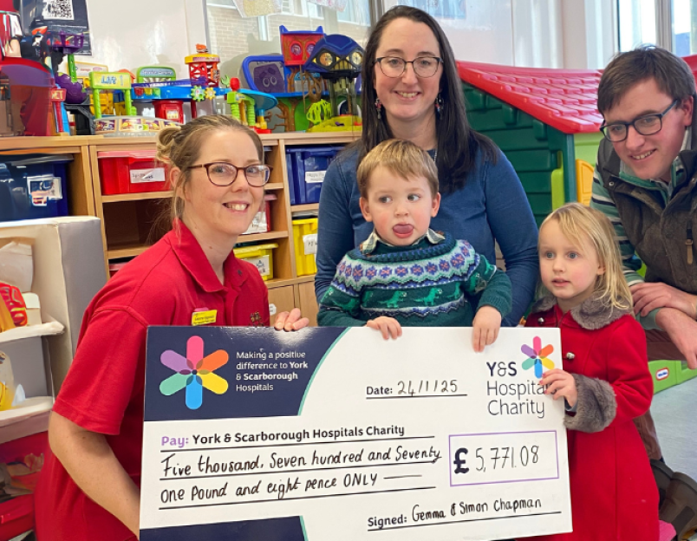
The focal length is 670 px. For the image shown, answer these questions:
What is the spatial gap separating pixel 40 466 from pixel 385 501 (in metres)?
1.57

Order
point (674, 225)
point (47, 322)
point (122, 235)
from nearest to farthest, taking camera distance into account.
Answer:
point (674, 225) → point (47, 322) → point (122, 235)

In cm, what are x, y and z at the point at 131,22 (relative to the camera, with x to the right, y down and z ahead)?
(-117, -134, 362)

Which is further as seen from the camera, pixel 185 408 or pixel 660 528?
pixel 660 528

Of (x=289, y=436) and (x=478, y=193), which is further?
(x=478, y=193)

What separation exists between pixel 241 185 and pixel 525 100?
183 cm

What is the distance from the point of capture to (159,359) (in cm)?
131

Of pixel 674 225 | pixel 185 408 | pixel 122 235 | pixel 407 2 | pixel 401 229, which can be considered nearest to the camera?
pixel 185 408

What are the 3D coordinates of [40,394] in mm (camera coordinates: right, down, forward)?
(-1141, 457, 2486)

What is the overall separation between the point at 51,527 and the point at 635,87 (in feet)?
5.79

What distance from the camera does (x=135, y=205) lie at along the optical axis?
3.56 m

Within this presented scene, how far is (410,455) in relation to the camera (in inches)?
56.7

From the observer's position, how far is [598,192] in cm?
212

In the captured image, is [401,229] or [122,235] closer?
[401,229]

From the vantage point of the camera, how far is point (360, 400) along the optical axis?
4.70ft

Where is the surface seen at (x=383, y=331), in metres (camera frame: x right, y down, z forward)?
(0.08, 0.13, 1.44)

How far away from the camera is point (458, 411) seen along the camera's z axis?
149 centimetres

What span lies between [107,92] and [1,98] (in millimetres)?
794

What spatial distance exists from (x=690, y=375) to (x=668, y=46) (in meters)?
3.46

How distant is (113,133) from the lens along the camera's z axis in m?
3.10

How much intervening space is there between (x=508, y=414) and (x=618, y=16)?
571cm

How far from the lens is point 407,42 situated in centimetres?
183

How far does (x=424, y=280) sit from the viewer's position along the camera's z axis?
1.61 m
